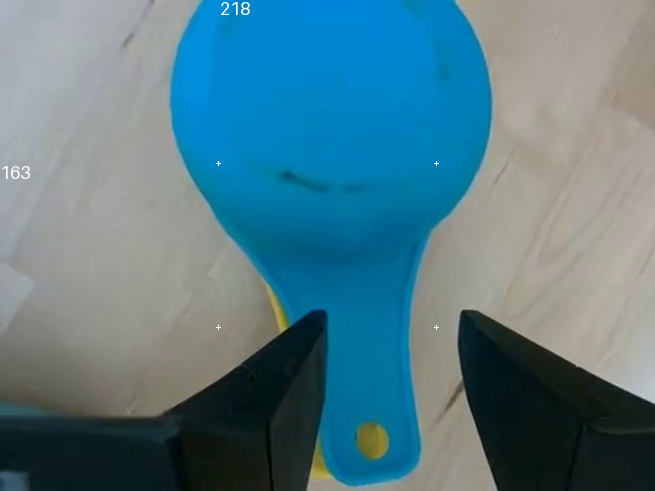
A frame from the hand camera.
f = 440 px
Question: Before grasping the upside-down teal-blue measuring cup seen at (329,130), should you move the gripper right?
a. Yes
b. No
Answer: b

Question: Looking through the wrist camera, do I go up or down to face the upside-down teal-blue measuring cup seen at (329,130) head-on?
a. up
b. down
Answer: a

